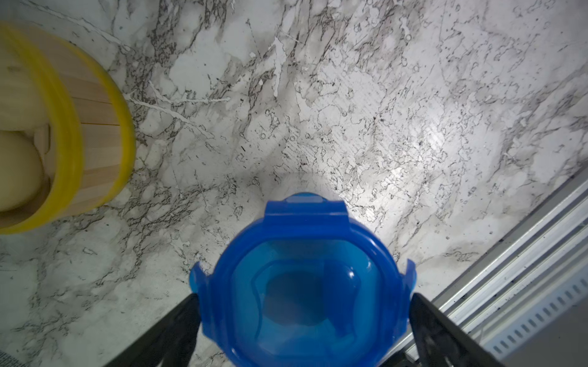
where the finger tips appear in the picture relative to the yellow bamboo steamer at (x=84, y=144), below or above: below
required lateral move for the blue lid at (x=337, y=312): right
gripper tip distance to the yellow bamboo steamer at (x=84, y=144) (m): 0.20
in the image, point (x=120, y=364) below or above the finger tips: below
